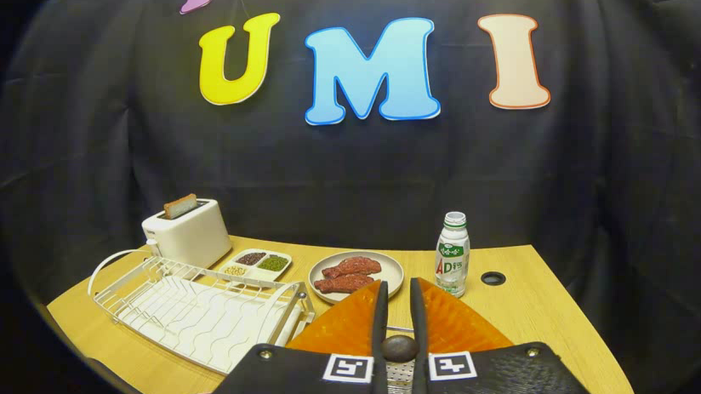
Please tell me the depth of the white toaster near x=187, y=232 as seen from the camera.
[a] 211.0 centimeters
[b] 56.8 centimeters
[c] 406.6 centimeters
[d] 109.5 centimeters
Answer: b
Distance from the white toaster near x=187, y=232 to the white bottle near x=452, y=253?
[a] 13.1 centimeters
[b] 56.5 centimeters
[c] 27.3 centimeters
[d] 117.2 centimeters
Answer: b
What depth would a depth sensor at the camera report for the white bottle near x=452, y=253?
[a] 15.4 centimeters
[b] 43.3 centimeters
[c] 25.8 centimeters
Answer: b
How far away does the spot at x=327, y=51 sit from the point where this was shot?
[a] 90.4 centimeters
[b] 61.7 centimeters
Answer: b
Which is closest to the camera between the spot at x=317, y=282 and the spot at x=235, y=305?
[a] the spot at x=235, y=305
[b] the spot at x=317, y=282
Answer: a
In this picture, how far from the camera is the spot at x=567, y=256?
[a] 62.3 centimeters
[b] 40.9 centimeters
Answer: a
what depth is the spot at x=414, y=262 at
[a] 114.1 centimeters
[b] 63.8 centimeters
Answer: b
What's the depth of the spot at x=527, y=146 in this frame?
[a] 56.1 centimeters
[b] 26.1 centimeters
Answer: a
